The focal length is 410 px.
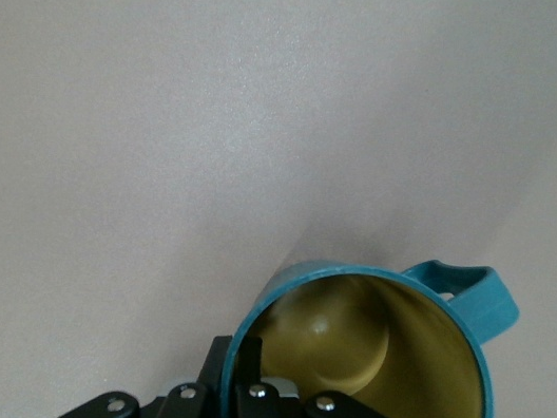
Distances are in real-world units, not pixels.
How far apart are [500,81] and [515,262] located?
0.319ft

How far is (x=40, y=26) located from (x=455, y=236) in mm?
248

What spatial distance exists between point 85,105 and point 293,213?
0.410 feet

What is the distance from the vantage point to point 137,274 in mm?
216

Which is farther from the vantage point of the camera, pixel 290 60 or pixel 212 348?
pixel 290 60

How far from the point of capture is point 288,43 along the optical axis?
0.710 ft

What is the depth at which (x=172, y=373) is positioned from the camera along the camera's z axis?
0.714 feet

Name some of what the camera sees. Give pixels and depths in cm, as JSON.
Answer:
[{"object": "handle", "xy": [473, 300], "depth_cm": 14.7}, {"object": "cup", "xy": [378, 363], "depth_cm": 20.0}]

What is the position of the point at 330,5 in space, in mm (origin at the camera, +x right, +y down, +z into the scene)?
(28, -108, 217)

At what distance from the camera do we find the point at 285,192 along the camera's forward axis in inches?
8.58

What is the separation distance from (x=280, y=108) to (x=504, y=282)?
0.502 ft

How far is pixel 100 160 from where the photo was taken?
0.701 feet

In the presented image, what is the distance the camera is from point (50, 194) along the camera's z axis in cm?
21.3

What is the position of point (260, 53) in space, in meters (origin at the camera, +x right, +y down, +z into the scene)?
(-0.010, -0.083, 0.216)

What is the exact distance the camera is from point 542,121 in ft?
0.730

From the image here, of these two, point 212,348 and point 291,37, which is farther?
point 291,37

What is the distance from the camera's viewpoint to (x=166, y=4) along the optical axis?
0.700 feet

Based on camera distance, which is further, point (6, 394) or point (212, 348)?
point (6, 394)
